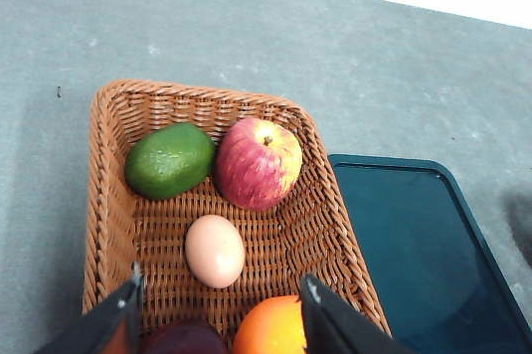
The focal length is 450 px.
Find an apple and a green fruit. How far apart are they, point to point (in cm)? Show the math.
Apple: at (258, 163), depth: about 35.1 cm
Green fruit: at (169, 159), depth: about 34.8 cm
Offset in the image plane: about 6.9 cm
Depth offset = 35.1 - 34.8 = 0.3 cm
Distance = sqrt(offset in the image plane^2 + depth offset^2) = sqrt(6.9^2 + 0.3^2) = 6.9 cm
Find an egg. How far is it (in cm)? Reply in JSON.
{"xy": [216, 252], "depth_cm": 32.8}
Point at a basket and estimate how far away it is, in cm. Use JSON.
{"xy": [109, 242], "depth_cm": 29.7}
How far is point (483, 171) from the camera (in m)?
0.546
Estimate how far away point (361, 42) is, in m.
0.649
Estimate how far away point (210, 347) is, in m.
0.263
